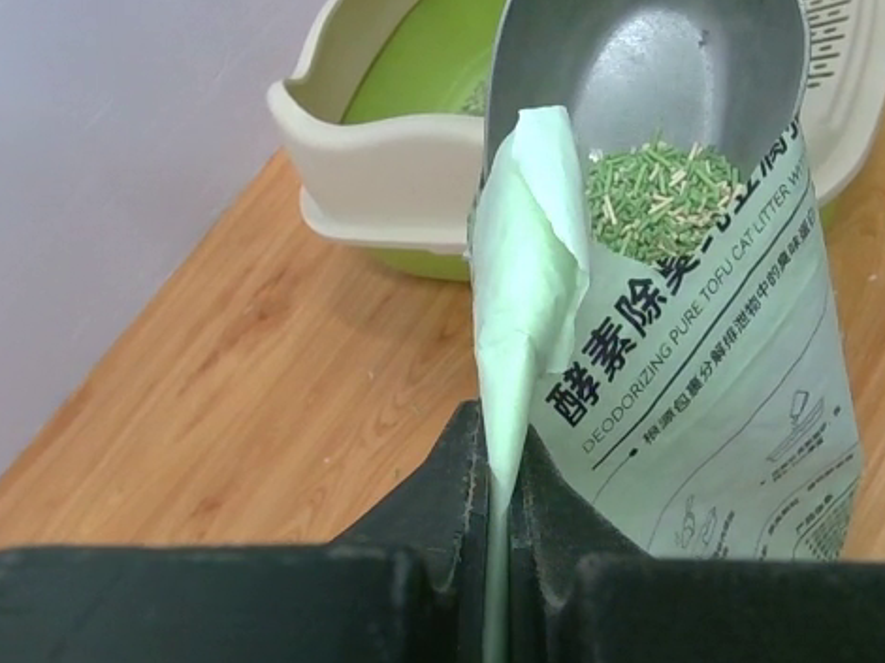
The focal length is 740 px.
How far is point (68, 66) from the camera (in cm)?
56.8
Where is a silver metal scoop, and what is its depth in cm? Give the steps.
Location: (652, 21)
Edge pixels: (499, 28), (806, 28)
Apparent size = 806 - 499 = 307 px
Real size: about 7.8 cm
Distance from the camera = focal length * real size / apparent size = 740 * 7.8 / 307 = 18.8 cm
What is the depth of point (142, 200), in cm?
64.5
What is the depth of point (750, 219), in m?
0.176
